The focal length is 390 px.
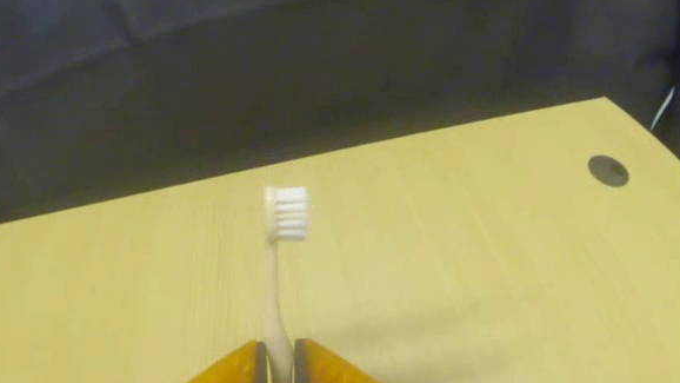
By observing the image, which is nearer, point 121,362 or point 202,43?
point 121,362

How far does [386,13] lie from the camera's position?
0.444m

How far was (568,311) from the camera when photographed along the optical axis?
27.7 centimetres

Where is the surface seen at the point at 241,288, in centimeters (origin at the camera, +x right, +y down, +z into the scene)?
(-9.0, 10.3, 34.7)

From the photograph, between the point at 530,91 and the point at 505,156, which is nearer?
the point at 505,156

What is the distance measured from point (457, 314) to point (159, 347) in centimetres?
26.6

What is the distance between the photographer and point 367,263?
354mm

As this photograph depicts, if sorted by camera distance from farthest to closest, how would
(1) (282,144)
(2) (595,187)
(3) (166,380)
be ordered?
(1) (282,144), (2) (595,187), (3) (166,380)

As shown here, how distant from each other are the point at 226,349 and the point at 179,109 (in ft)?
1.178

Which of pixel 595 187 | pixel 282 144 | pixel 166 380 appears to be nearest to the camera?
pixel 166 380

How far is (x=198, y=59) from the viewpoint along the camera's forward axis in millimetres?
442

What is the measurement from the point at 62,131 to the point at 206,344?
0.432m

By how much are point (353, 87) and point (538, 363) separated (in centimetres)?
42.3

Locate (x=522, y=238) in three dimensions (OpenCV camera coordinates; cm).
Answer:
(18.0, 4.7, 34.6)

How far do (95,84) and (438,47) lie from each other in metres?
0.472

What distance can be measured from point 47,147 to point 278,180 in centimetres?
38.5

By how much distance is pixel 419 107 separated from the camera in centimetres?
55.3

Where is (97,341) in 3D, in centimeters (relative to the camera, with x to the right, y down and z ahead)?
(-23.8, 17.2, 30.7)

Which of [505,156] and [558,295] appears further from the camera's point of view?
[505,156]

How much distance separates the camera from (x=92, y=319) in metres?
0.327

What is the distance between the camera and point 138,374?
277mm

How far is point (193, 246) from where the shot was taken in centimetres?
39.8

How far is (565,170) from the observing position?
407mm
